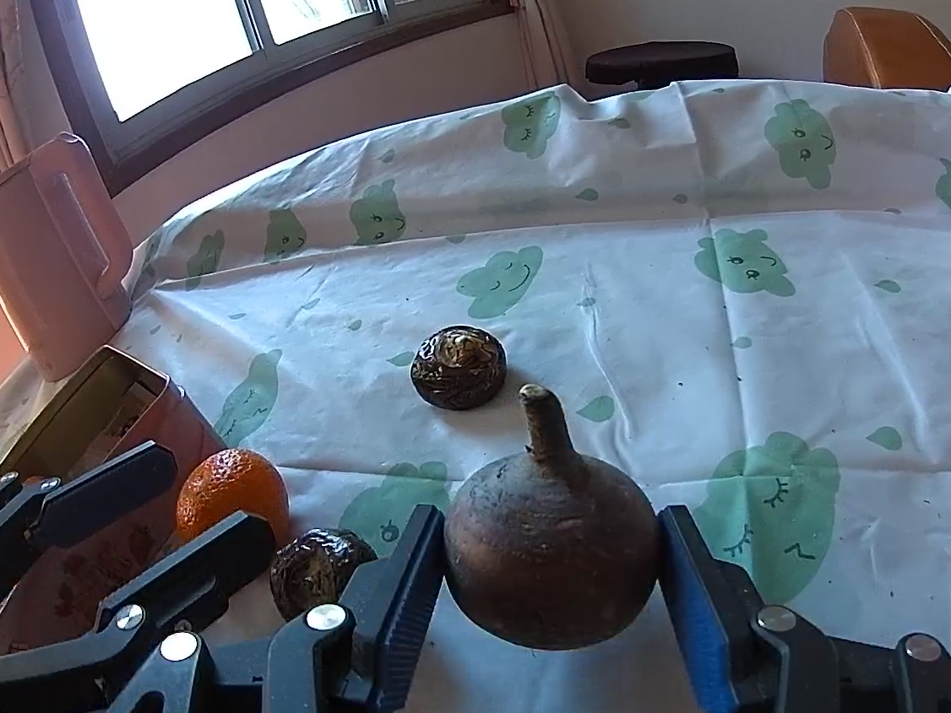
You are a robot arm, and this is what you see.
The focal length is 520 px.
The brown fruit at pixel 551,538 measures 0.04 meters across.
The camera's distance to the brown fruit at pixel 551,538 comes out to 0.09 meters.
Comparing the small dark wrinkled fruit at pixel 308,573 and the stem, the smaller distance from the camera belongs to the stem.
